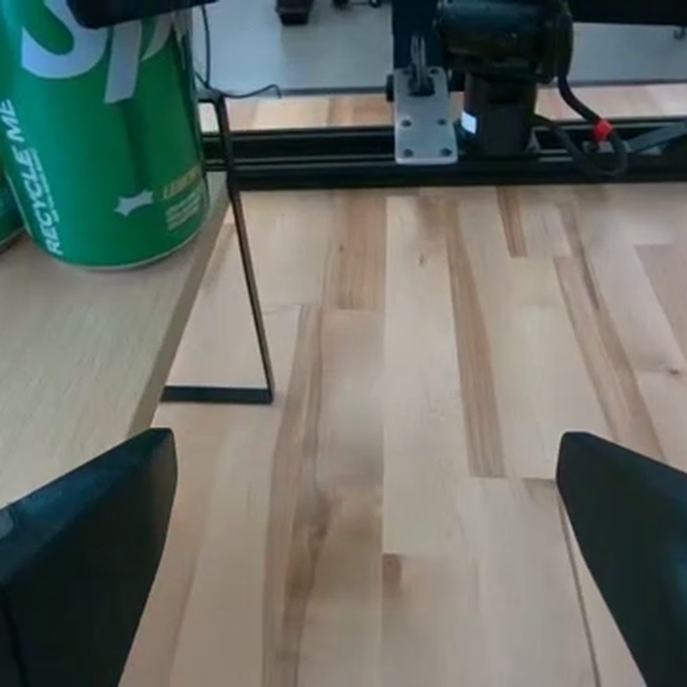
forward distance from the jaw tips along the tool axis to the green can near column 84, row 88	0.084 metres.
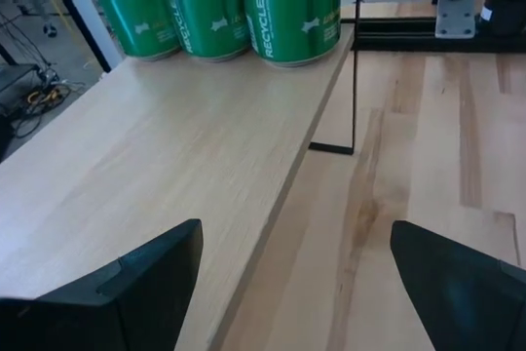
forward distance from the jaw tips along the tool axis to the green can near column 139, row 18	0.167 metres.
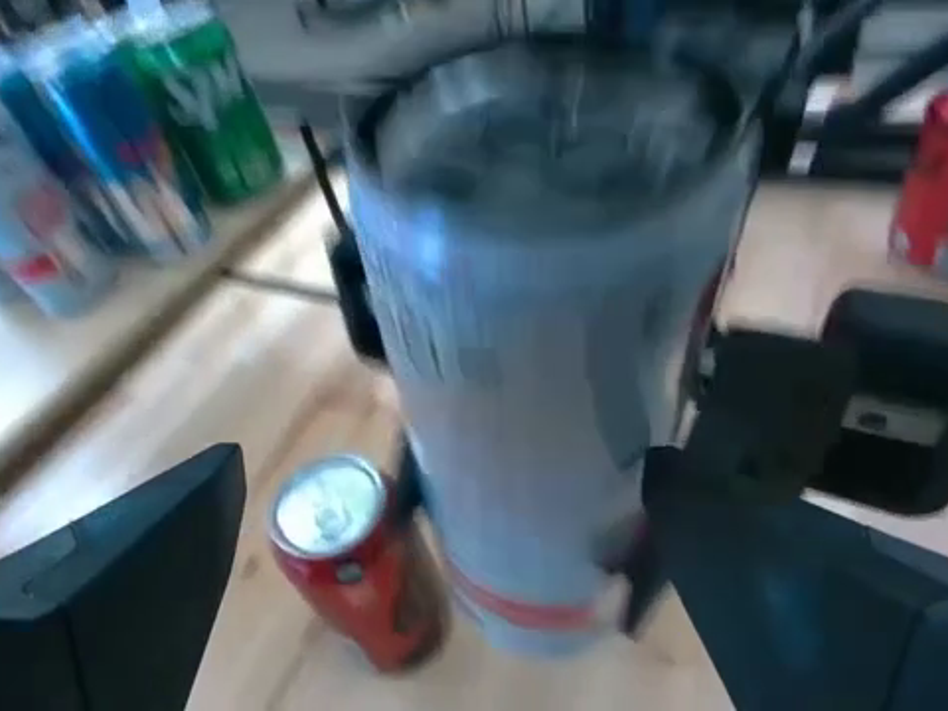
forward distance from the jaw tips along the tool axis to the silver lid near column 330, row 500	0.147 metres.
